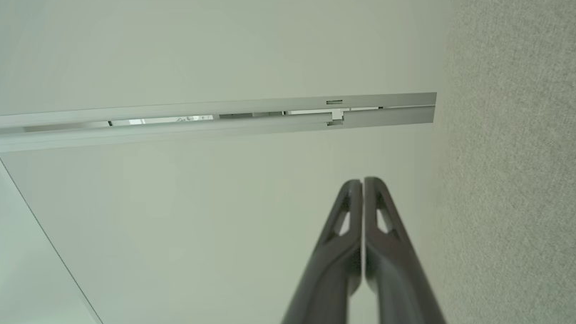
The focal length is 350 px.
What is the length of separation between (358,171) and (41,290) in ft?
3.327

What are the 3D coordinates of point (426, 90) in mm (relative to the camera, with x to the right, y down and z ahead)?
(303, -155, 733)

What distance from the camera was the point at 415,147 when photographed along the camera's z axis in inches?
31.77

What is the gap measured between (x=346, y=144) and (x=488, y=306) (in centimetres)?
58.3

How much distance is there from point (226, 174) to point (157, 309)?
57.6 cm

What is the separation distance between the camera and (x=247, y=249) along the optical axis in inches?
40.15

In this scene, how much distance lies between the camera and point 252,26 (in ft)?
2.305

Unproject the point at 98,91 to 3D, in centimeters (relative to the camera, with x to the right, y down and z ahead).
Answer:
(-39.1, -14.8, 81.2)

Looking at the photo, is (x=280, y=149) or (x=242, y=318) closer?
(x=280, y=149)

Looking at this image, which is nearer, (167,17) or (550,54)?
(550,54)

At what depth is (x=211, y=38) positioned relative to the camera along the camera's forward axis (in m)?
0.725

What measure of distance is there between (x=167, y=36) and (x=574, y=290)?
755 millimetres

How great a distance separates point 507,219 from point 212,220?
2.738 ft

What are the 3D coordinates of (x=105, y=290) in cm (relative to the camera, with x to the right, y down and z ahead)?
(-53.7, 38.5, 114.7)

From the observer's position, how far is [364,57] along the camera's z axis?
709mm

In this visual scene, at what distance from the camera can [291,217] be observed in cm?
94.9

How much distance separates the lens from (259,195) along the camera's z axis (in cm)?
91.8

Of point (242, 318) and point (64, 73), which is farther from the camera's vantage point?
point (242, 318)

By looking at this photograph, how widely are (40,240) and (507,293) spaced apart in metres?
1.161

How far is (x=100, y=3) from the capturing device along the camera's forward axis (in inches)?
28.17

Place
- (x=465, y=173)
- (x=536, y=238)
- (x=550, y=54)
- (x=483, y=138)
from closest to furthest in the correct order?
(x=550, y=54) → (x=536, y=238) → (x=483, y=138) → (x=465, y=173)

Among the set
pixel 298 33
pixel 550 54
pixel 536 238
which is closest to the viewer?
pixel 550 54

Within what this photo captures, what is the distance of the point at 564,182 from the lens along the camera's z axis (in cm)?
16.3
